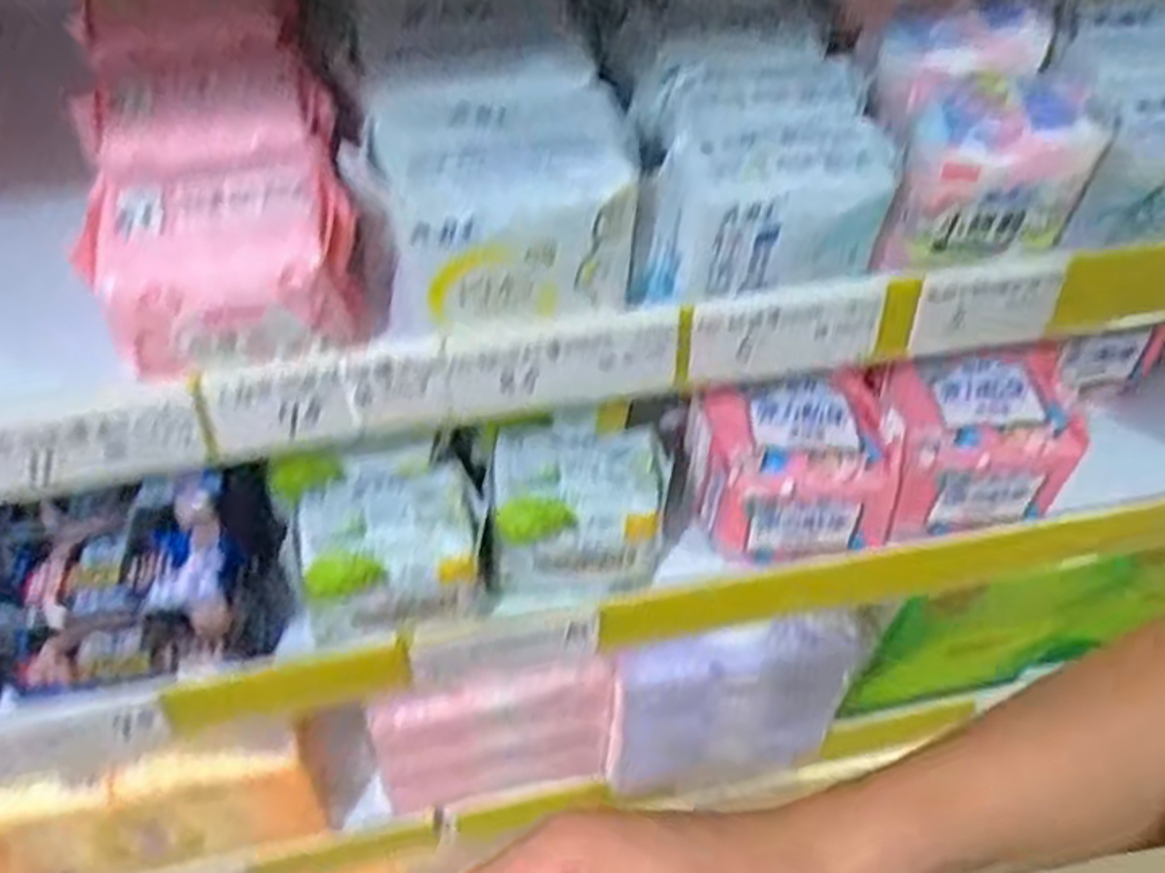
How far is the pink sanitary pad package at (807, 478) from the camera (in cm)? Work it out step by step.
Edges: (692, 462), (900, 462)
True span: about 12.6 cm
Span in pixels = 900 - 692 = 208 px
Focal length: about 1150 px
Depth = focal length * true span / span in pixels = 1150 * 12.6 / 208 = 69.7 cm
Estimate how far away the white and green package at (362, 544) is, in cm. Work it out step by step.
Edges: (275, 510), (485, 510)
True span: about 11.8 cm
Span in pixels = 485 - 275 = 210 px
Depth = focal length * true span / span in pixels = 1150 * 11.8 / 210 = 64.6 cm
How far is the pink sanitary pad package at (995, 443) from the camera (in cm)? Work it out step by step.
Edges: (901, 452), (1087, 423)
True span: about 11.7 cm
Span in pixels = sqrt((1087 - 901)^2 + (452 - 423)^2) = 188 px
Depth = focal length * true span / span in pixels = 1150 * 11.7 / 188 = 71.6 cm
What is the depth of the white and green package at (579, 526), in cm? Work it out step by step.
Edges: (488, 515), (663, 515)
True span: about 10.3 cm
Span in pixels = 663 - 488 = 175 px
Depth = focal length * true span / span in pixels = 1150 * 10.3 / 175 = 67.7 cm
